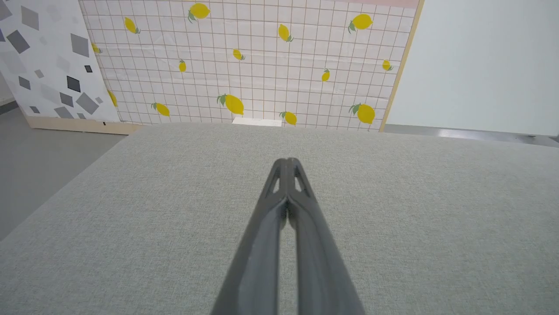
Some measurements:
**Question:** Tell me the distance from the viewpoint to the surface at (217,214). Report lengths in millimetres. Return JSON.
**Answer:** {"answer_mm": 252}

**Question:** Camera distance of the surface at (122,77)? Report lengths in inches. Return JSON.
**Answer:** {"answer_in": 36}

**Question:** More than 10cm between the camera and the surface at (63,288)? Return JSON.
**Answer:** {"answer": true}

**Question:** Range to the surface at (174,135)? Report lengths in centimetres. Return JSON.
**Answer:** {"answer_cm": 42}

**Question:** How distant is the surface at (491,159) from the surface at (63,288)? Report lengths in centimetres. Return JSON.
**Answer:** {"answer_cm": 63}

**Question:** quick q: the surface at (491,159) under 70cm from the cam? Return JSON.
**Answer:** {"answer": true}

